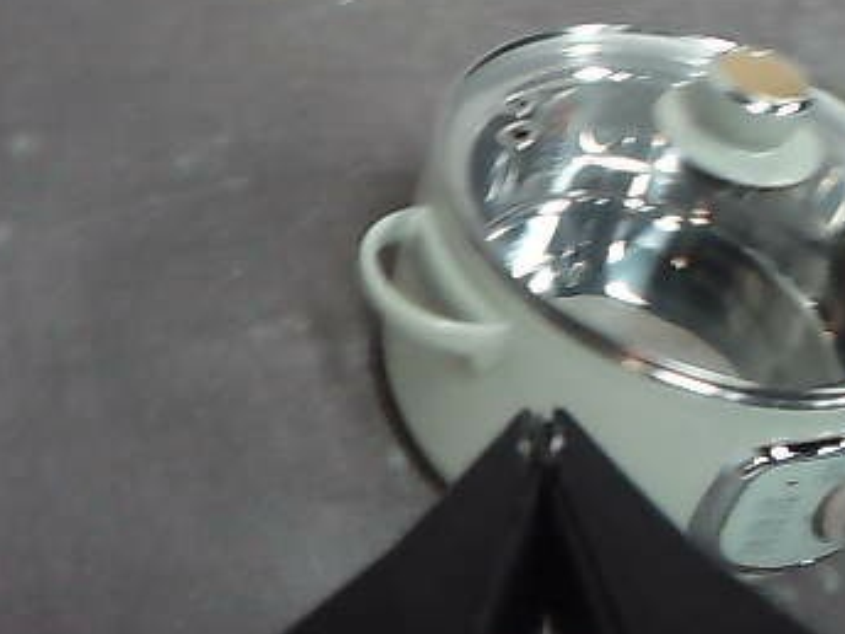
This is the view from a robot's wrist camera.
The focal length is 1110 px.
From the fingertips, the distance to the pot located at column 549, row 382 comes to 27.1 centimetres.
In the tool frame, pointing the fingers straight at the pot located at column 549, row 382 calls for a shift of 0.3 centimetres to the right and 12.3 centimetres down.
